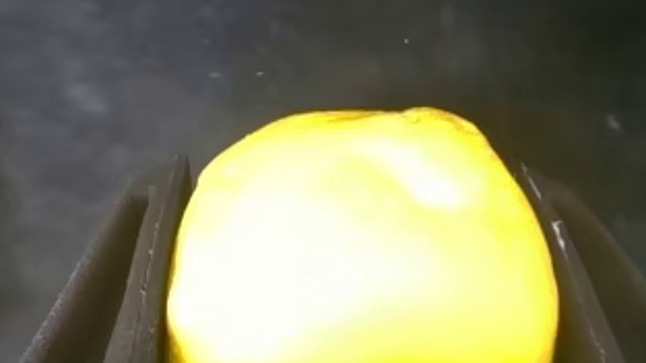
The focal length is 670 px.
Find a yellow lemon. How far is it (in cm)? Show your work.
Position in the image: (364, 298)
Opposite edges: (172, 339), (554, 339)
Size in the image = 554 - 172 = 382 px
Physical size ≈ 5.7 cm
Distance = focal length · physical size / size in the image = 670 · 5.7 / 382 = 10.0 cm
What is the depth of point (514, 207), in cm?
10.6
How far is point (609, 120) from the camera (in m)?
0.14
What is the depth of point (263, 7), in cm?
13.0
